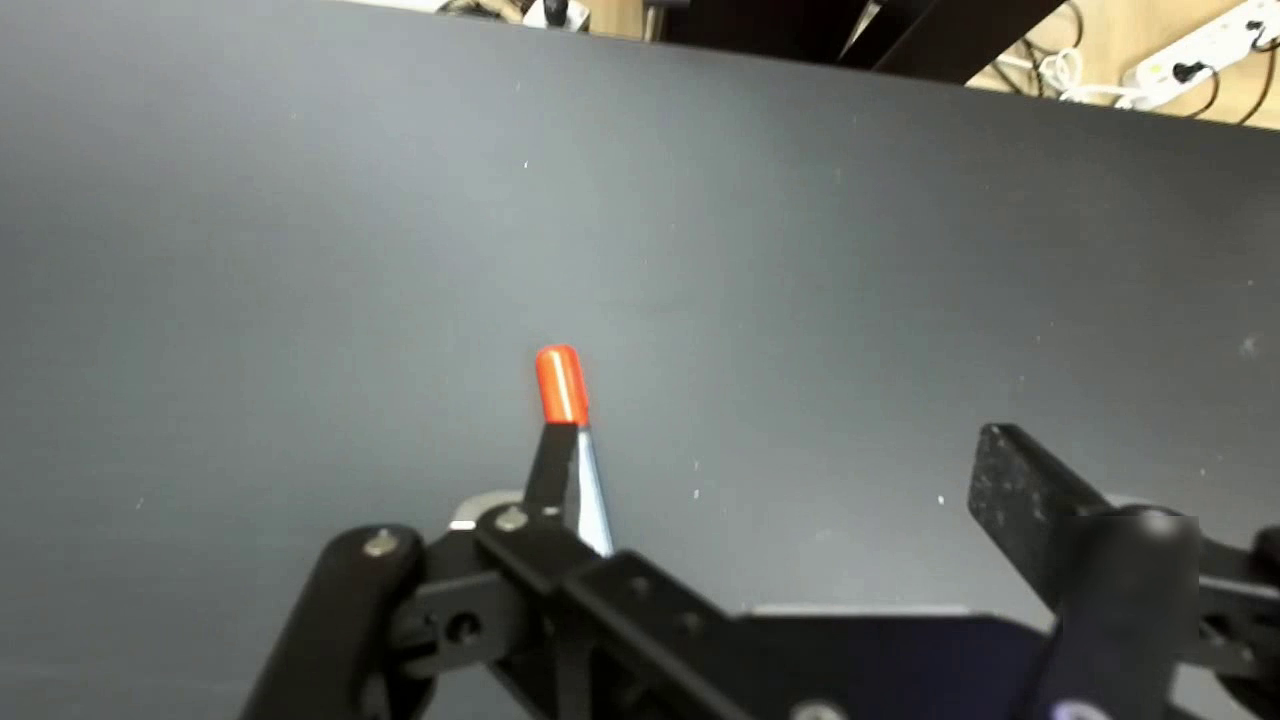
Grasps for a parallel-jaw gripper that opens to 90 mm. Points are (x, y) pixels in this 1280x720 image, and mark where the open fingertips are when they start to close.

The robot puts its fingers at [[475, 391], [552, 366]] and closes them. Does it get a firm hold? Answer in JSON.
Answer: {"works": false, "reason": "finger_hits_object"}

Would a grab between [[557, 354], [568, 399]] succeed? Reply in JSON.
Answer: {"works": false, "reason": "too_narrow"}

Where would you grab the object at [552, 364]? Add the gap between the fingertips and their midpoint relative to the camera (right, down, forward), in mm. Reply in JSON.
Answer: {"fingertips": [[547, 317], [578, 437]], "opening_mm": 57, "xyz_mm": [-37, 6, 336]}

